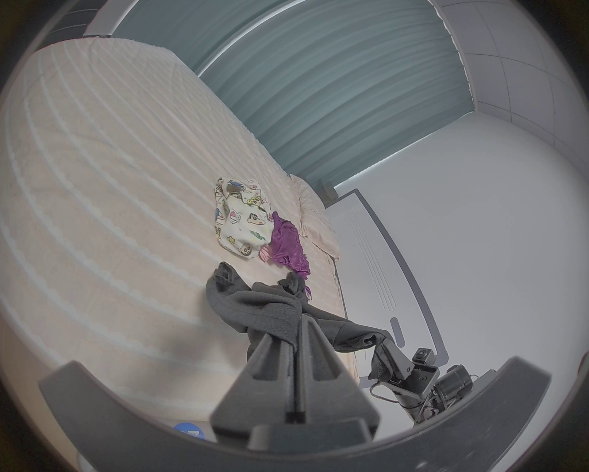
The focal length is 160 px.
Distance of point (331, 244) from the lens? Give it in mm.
roughly 1073 mm
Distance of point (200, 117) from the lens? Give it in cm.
roughly 56.3 cm
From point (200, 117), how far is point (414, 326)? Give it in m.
roughly 1.405 m
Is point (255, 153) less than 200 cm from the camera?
yes
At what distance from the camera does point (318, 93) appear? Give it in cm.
roughly 111.6 cm
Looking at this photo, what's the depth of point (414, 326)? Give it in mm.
roughly 581 mm
